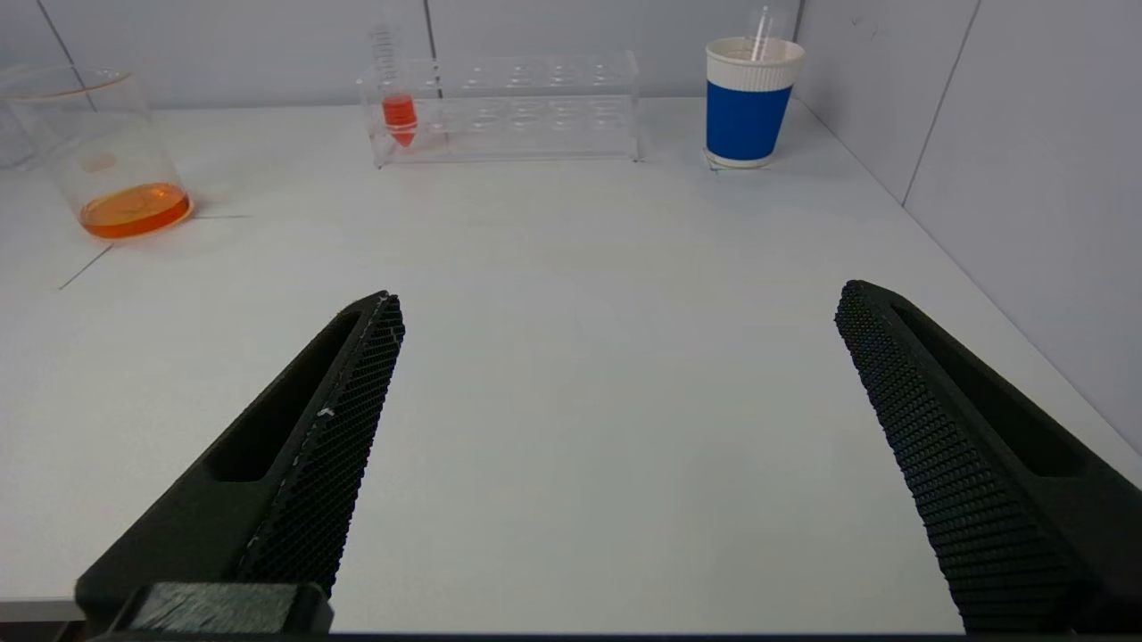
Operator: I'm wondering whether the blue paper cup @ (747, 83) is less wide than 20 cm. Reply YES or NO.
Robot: YES
